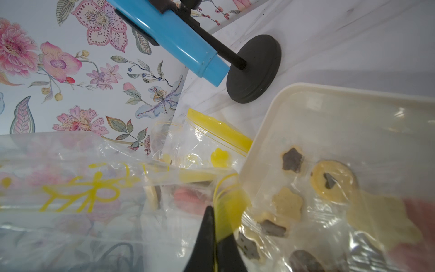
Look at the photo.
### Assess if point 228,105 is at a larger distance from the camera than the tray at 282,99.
Yes

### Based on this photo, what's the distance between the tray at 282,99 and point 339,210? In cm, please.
11.4 centimeters

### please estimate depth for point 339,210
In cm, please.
12.3 centimeters

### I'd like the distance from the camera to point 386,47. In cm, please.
12.8 centimeters

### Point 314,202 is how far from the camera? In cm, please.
13.8 centimeters

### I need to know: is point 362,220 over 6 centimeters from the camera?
Yes

